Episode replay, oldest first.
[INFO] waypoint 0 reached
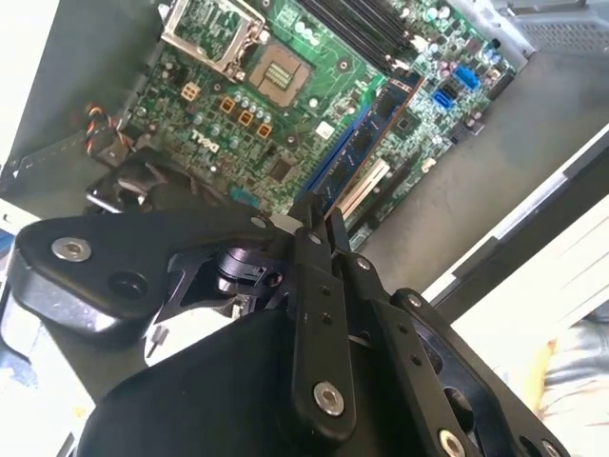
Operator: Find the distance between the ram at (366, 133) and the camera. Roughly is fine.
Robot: ~0.15 metres
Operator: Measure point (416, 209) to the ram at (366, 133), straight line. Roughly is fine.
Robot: ~0.20 metres
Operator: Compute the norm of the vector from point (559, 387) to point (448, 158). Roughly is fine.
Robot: ~0.71 metres
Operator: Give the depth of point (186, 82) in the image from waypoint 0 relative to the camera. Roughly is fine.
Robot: ~0.31 metres
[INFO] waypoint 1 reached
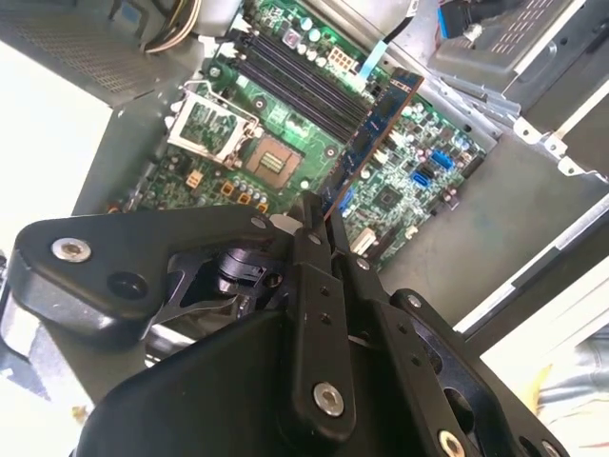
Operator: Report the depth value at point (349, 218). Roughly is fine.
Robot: ~0.37 metres
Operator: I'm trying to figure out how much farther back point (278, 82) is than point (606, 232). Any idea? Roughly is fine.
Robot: ~0.11 metres
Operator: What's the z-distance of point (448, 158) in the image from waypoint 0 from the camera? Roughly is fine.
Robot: ~0.33 metres
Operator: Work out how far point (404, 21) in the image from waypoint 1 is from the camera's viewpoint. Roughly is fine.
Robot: ~0.29 metres
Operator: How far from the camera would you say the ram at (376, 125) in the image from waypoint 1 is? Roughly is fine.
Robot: ~0.14 metres
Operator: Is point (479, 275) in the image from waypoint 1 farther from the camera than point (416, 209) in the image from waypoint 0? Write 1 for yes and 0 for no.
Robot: 0
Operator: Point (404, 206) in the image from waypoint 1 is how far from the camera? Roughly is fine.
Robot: ~0.36 metres
